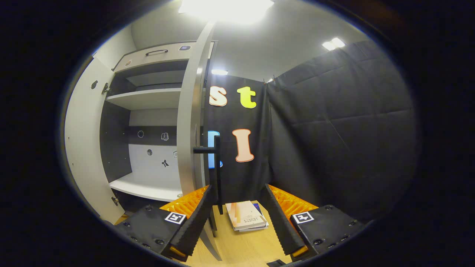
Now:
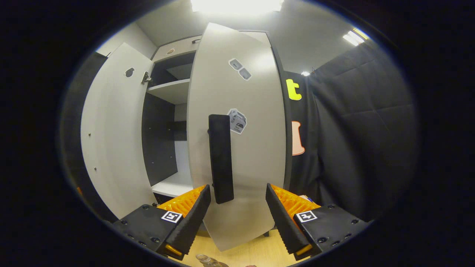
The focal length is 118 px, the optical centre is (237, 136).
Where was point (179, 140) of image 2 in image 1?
[134, 143]
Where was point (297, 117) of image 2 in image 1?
[248, 125]
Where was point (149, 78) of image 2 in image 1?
[108, 88]
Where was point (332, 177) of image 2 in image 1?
[284, 184]
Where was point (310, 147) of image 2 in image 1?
[261, 154]
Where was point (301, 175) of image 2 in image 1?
[251, 181]
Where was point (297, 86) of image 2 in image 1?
[253, 94]
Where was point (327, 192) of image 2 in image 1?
hidden
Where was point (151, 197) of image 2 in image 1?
[109, 192]
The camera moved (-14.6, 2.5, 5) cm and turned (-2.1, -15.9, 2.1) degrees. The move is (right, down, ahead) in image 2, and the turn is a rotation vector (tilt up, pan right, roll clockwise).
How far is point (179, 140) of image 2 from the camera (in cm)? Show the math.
In image 1: (134, 143)
Lens distortion: too large to triangulate
Depth by eye ≈ 60.1 cm
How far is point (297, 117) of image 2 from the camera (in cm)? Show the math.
In image 1: (248, 125)
Lens distortion: too large to triangulate
Depth by eye ≈ 89.4 cm
